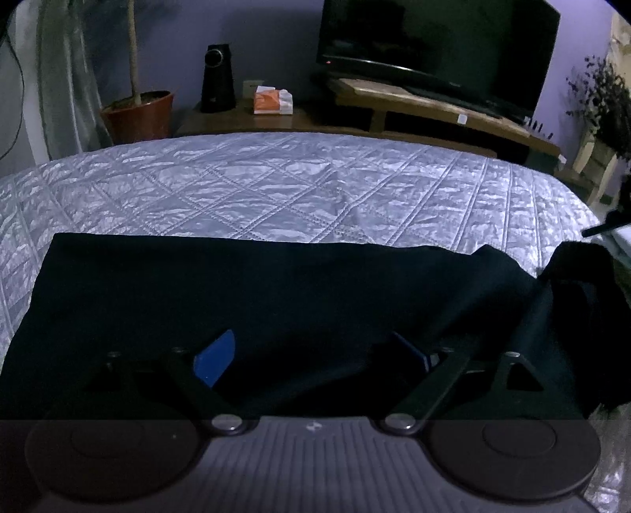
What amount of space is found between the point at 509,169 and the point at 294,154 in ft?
1.243

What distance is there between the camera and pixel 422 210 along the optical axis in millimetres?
259

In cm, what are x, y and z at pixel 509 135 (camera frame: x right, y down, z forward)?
(75.6, -52.6, 87.2)

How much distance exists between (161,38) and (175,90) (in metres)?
0.231

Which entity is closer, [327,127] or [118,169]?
[118,169]

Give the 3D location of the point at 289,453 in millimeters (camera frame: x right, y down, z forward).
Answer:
(-5, 36, 50)

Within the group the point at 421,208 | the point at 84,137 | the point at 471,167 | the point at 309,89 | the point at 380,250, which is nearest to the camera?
the point at 380,250

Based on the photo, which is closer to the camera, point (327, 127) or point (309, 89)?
point (327, 127)

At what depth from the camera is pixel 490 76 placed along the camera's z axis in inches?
32.37

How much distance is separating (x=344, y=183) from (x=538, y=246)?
0.225 meters

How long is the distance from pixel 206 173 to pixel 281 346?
0.200 m

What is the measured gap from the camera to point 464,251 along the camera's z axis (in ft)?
0.737

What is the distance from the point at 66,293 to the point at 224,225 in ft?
0.415

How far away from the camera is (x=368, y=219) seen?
235 millimetres

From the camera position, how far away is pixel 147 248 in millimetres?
171

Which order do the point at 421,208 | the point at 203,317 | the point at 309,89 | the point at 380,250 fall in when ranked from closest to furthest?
1. the point at 203,317
2. the point at 380,250
3. the point at 421,208
4. the point at 309,89

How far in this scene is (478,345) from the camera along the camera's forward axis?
14.5 centimetres

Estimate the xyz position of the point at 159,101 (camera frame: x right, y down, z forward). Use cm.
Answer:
(-39.9, -43.7, 59.4)

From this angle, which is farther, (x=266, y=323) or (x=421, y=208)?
(x=421, y=208)

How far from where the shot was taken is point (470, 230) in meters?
0.248

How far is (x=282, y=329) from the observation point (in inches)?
5.86

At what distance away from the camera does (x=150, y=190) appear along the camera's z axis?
0.775 feet

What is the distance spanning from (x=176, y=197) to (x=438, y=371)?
23.6 cm
